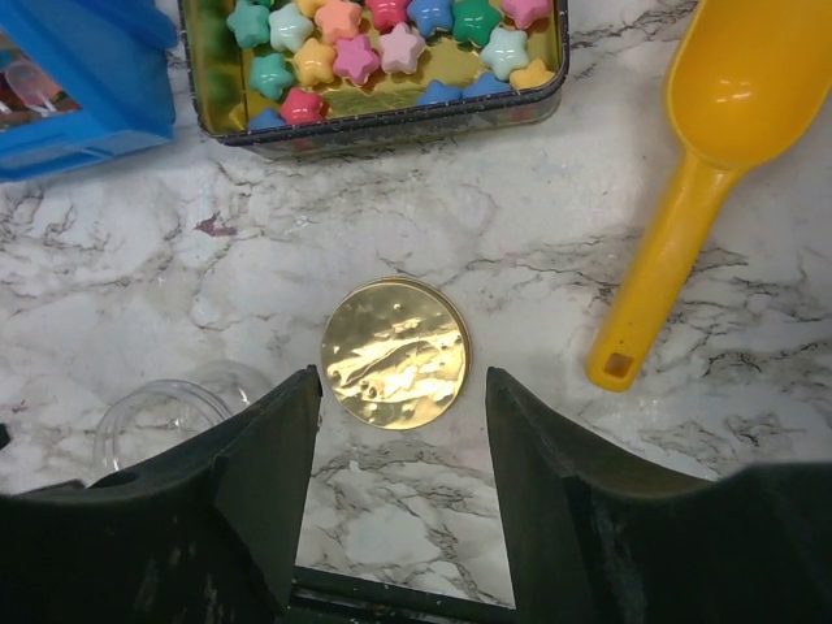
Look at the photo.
**Question:** Which way should I jog the tool to line it up with the yellow scoop, left or right?
a) right
b) left
**Answer:** a)

**Question:** How far is the gold lid from where the fingertips are?
a) 0.127 metres
b) 0.050 metres
c) 0.079 metres
**Answer:** a)

**Question:** Question for the scene: gripper goes 0.3 metres ahead in its facing direction — is the yellow scoop still beyond it?
a) Yes
b) No
**Answer:** b)

